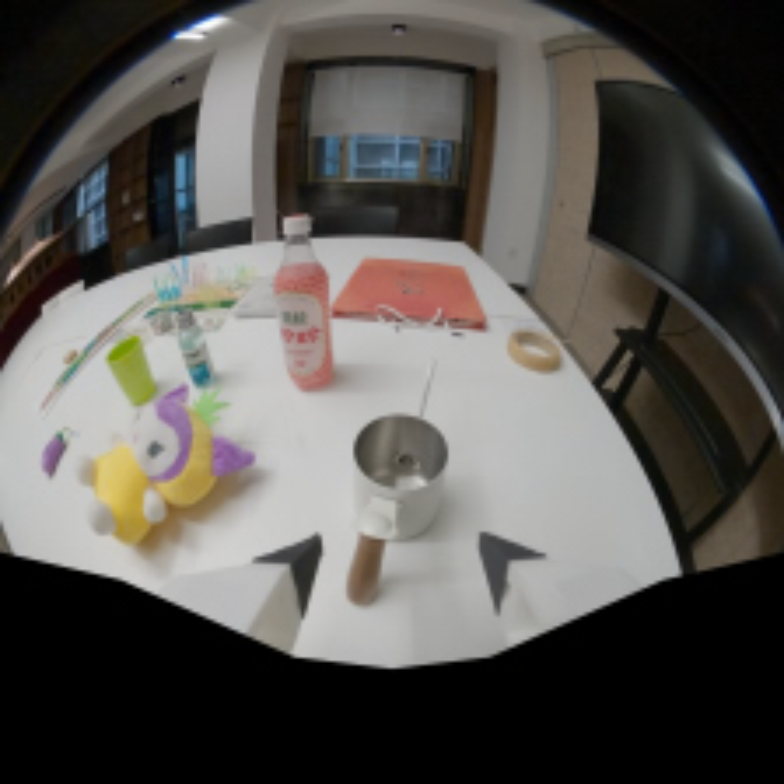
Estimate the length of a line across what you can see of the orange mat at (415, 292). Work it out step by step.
Actual size ≈ 29.9 cm
Edges: (345, 287), (478, 297)
Size in pixels = sqrt((478 - 345)^2 + (297 - 287)^2) = 133 px
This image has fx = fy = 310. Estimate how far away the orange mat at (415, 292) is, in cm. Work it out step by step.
Distance from the camera = focal length * actual size / size in pixels = 310 * 29.9 / 133 = 69.7 cm
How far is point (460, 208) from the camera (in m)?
3.990
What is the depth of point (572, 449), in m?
0.339
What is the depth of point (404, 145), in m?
3.310
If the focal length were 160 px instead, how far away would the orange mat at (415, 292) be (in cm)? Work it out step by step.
Distance from the camera = focal length * actual size / size in pixels = 160 * 29.9 / 133 = 36.0 cm
